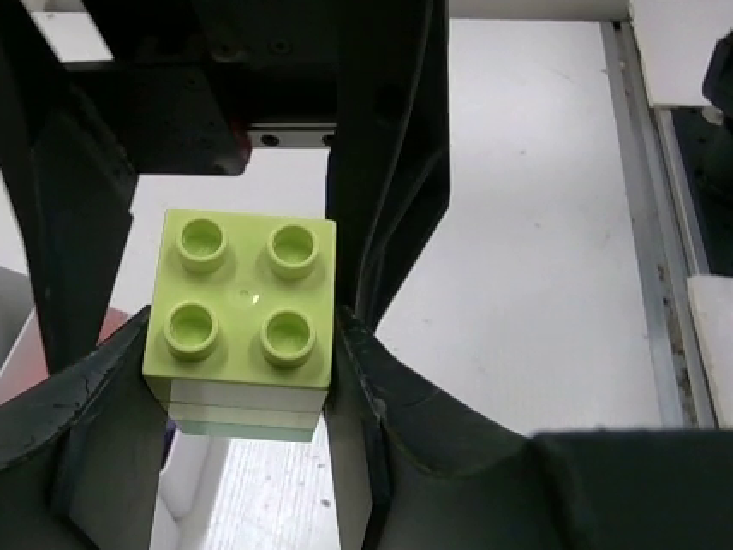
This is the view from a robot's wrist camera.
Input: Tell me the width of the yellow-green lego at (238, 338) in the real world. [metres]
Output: 0.031 m
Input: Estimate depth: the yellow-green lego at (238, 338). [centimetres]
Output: 11.2 cm
